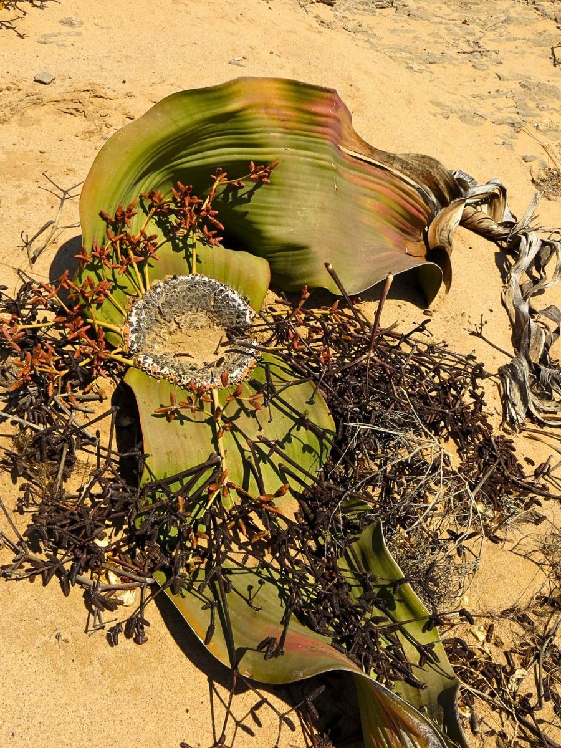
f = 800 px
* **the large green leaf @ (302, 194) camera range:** 92.9 cm.
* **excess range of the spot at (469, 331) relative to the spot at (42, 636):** 32.0 cm.
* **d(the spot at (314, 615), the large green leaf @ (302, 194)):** 46.8 cm.
